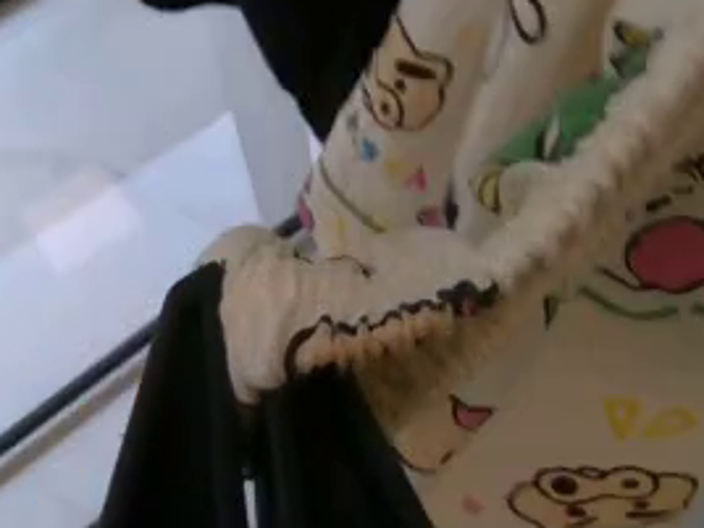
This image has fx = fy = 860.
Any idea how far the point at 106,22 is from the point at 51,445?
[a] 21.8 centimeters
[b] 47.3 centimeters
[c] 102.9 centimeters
b
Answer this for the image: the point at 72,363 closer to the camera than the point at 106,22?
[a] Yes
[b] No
a
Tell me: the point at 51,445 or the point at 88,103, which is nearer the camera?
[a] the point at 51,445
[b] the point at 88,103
a
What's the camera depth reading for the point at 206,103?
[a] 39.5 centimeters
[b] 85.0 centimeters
b
